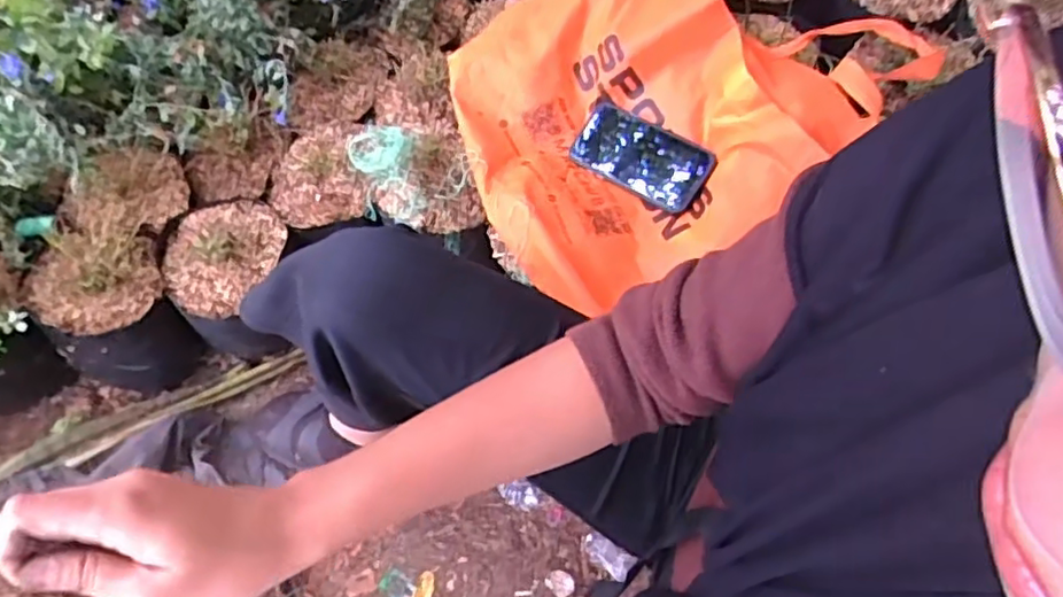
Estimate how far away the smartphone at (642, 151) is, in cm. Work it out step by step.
Edges: (584, 126), (702, 191)
True size parallel to the image plane ~ 14.7 cm
Size in pixels = sqrt((702 - 584)**2 + (191 - 126)**2) = 135 px
Focal length ~ 720 px
Distance = focal length * true size / size in pixels = 720 * 14.7 / 135 = 78.4 cm
